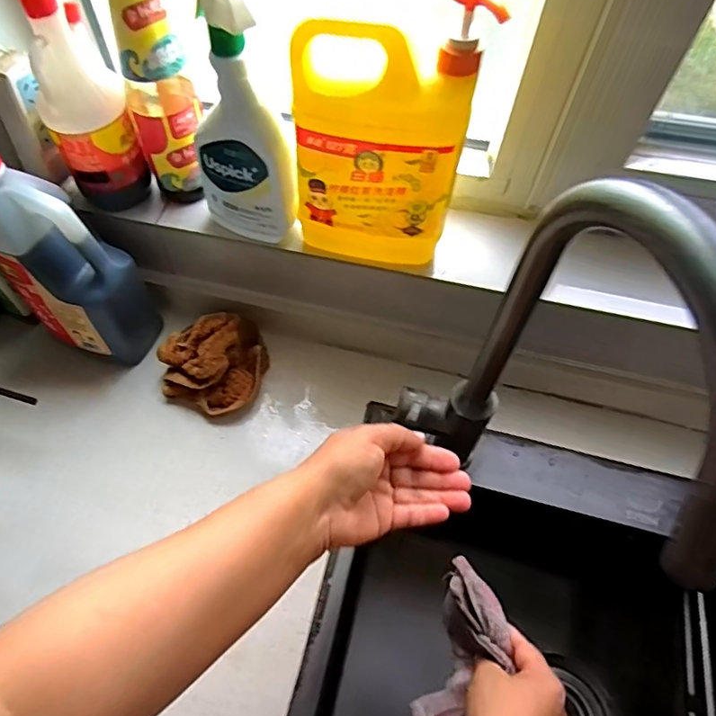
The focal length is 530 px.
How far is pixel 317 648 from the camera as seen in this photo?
0.509 metres

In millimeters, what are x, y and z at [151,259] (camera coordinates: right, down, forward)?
(-256, -121, 632)

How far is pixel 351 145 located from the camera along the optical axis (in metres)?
0.451

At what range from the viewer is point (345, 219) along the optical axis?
0.521m

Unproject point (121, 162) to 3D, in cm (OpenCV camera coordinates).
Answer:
(-25.8, -21.3, 55.5)

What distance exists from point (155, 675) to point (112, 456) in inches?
14.86

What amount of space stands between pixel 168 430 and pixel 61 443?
0.131 metres

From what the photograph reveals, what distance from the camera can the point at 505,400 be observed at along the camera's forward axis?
68.0 centimetres

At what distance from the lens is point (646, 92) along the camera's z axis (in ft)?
1.526

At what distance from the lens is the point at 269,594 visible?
33.2 centimetres

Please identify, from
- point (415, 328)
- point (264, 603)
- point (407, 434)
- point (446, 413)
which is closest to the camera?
point (264, 603)

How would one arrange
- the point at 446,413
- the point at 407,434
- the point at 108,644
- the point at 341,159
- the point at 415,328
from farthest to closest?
1. the point at 415,328
2. the point at 446,413
3. the point at 341,159
4. the point at 407,434
5. the point at 108,644

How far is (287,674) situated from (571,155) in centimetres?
55.1

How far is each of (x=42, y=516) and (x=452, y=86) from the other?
59.5 cm

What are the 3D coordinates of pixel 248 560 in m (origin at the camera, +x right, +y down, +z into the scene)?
(-0.068, 0.124, 0.320)

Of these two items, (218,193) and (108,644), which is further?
(218,193)

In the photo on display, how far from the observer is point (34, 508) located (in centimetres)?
57.2

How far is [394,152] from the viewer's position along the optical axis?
0.449m

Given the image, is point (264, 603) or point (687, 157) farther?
point (687, 157)

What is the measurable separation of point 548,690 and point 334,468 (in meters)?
0.253

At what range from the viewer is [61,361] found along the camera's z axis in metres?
0.653

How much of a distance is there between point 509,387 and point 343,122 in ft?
1.262

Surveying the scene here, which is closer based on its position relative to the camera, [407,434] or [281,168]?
[407,434]
